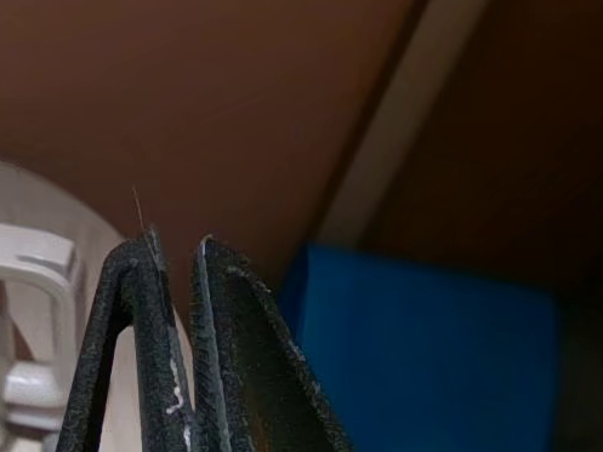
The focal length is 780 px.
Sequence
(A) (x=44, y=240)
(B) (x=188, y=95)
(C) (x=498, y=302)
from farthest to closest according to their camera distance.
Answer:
(C) (x=498, y=302) → (B) (x=188, y=95) → (A) (x=44, y=240)

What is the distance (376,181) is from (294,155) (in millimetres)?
95

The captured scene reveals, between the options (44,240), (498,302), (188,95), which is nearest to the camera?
(44,240)

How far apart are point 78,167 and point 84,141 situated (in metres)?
0.035

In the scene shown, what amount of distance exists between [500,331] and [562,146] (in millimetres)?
208

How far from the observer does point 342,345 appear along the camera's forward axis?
0.833 meters

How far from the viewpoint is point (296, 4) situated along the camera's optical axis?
29.31 inches

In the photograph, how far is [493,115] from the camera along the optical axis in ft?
2.704

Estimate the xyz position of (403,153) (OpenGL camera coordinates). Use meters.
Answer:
(0.101, 0.075, -0.875)

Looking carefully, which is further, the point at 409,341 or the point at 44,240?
the point at 409,341

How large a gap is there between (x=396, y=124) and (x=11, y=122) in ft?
1.274

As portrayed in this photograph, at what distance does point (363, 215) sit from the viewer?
93.6cm

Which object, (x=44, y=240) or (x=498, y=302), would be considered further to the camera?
(x=498, y=302)

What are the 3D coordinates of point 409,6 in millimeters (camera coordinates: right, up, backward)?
(94, 203, -782)

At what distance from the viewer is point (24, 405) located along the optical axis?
1.456ft

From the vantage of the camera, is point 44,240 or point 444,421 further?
point 444,421

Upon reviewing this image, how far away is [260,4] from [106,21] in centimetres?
14.1

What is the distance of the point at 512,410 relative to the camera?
887 millimetres

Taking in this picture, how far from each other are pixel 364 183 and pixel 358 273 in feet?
0.331

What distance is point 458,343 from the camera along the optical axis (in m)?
0.890

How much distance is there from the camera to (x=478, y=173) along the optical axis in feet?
2.878

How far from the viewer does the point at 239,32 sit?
74.7 centimetres

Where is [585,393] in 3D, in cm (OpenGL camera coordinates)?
(30.5, -18.8, -93.4)
